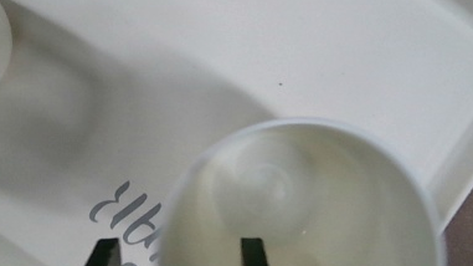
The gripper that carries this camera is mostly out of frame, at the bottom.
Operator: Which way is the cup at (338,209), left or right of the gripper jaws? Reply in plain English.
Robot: In the photo, the cup at (338,209) is found to the right of the gripper.
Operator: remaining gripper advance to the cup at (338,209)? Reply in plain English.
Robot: Measured along the approach axis, the fingertips are short of the cup at (338,209) by 3.2 centimeters.
